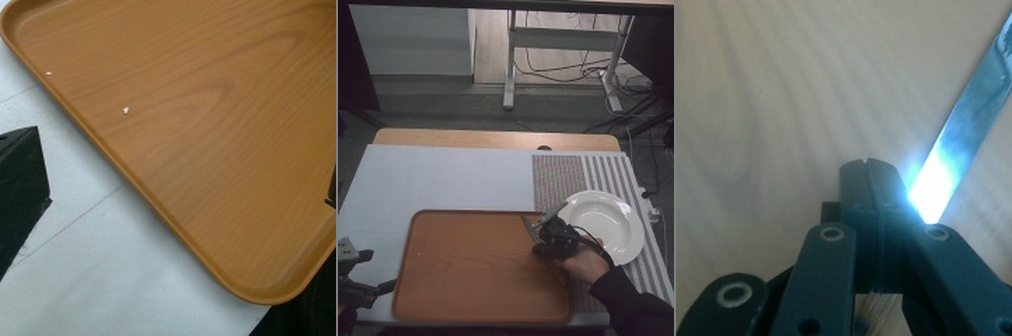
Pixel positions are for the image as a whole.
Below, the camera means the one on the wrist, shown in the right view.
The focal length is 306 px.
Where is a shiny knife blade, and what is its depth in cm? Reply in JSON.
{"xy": [980, 98], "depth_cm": 11.6}
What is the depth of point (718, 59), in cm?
12.8
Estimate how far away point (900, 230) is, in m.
0.075
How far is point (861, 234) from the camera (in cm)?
7.6
